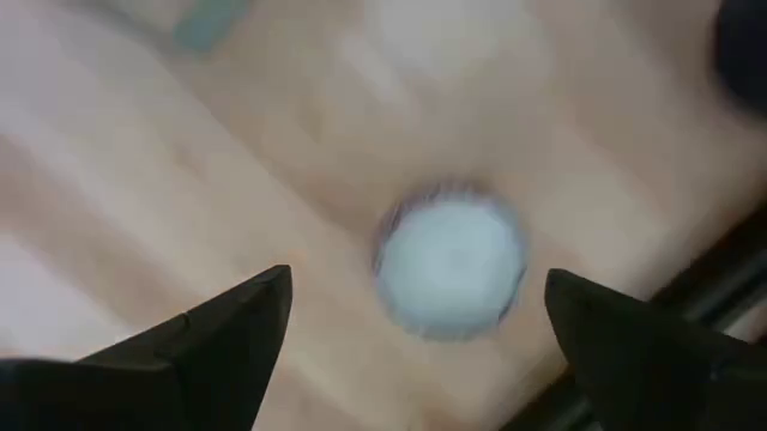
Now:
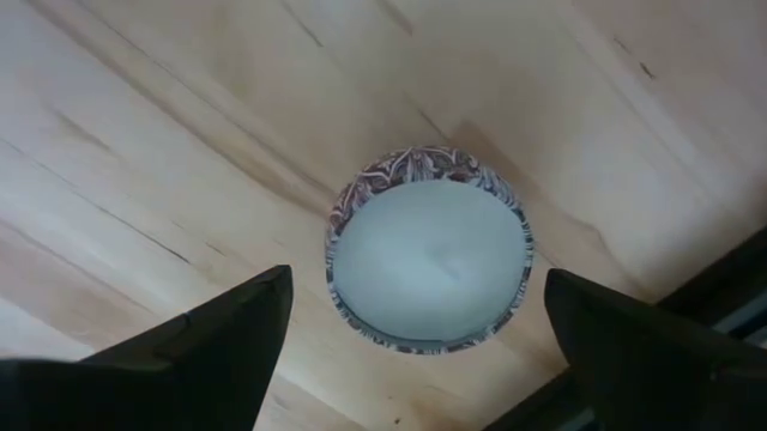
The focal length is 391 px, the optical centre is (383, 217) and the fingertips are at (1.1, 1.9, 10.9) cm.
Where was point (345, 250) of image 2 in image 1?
[389, 255]
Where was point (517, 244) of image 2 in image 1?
[512, 250]
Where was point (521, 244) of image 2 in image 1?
[516, 250]
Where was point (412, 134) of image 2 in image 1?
[438, 174]
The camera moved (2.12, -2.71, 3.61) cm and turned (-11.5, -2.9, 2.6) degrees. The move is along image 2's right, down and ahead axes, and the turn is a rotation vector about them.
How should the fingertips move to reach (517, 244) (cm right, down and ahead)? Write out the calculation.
In image 1: (512, 250)
Lens distortion: small
With the camera's turn undone = (512, 250) rotated by (11.5, 2.9, -2.6) degrees = (535, 165)
Parallax in y = 165 - 244 = -79 px
Pixels from centre = 165 - 217 = -52 px
Depth = (focal length * move down - pixels from centre * move ahead) / parallax = (391 * (-2.71) - (-52) * 3.61) / (-79) = (-1059.61 - (-187.72)) / (-79) = -871.89 / (-79) = 11.0 cm
Right of the camera = (x - centre x) * depth / focal length = (517 - 383) * 11.0 / 391 = 3.8 cm
Down from the camera = (y - centre y) * depth / focal length = (244 - 217) * 11.0 / 391 = 0.8 cm
Offset = (right, down, depth) - fingertips = (3.8, 0.8, 11.0) - (1.1, 1.9, 10.9) = (2.7, -1.1, 0.1) cm
Between the fingers? maybe
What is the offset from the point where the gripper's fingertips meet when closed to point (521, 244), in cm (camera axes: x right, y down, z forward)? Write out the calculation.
In image 1: (516, 250)
Lens distortion: small
With the camera's turn undone = (516, 250) rotated by (11.5, 2.9, -2.6) degrees = (539, 164)
Parallax in y = 164 - 244 = -80 px
Pixels from centre = 164 - 217 = -53 px
Depth = (focal length * move down - pixels from centre * move ahead) / parallax = (391 * (-2.71) - (-53) * 3.61) / (-80) = (-1059.61 - (-191.33)) / (-80) = -868.28 / (-80) = 10.9 cm
Right of the camera = (x - centre x) * depth / focal length = (521 - 383) * 10.9 / 391 = 3.8 cm
Down from the camera = (y - centre y) * depth / focal length = (244 - 217) * 10.9 / 391 = 0.8 cm
Offset = (right, down, depth) - fingertips = (3.8, 0.8, 10.9) - (1.1, 1.9, 10.9) = (2.7, -1.1, 0.0) cm
Between the fingers? maybe
